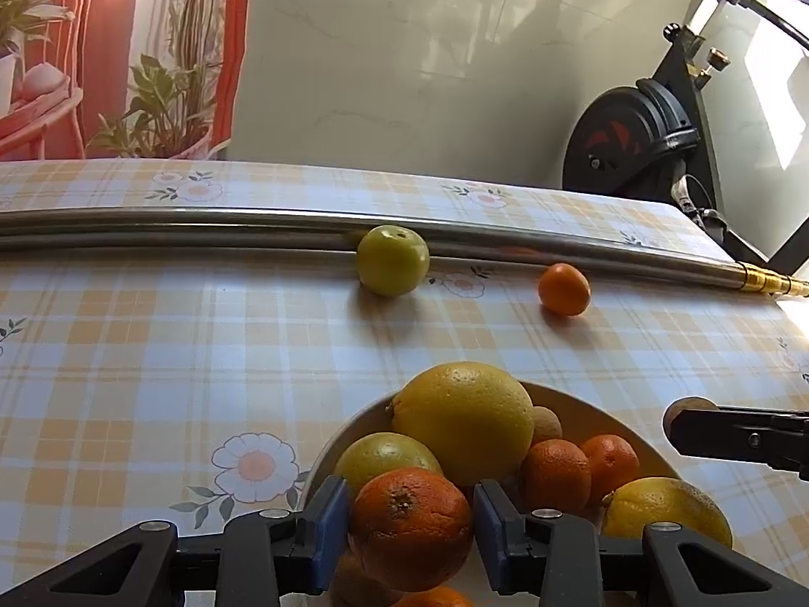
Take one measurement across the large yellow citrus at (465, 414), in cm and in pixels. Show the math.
Physical size ≈ 5.9 cm
Opposite edges: (422, 372), (519, 468)
Size in pixels = √((519 - 422)² + (468 - 372)²) = 136 px
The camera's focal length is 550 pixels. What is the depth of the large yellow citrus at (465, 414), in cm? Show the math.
Distance = focal length × physical size / size in pixels = 550 × 5.9 / 136 = 23.9 cm
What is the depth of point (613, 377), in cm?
34.8
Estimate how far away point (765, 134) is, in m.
1.090
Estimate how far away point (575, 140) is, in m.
1.424
